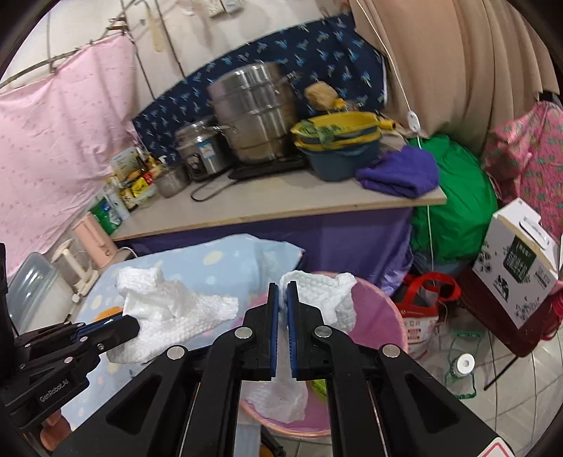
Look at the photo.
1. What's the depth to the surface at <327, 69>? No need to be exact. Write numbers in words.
Six hundred ninety-four millimetres
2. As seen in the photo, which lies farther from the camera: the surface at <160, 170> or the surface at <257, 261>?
The surface at <160, 170>
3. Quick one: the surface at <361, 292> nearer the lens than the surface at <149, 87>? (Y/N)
Y
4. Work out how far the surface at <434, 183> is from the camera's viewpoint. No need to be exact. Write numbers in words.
Three hundred ninety millimetres
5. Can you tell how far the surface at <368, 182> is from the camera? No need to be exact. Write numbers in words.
Four hundred sixty-three millimetres
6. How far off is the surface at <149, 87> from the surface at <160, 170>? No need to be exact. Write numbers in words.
Five hundred ninety-three millimetres
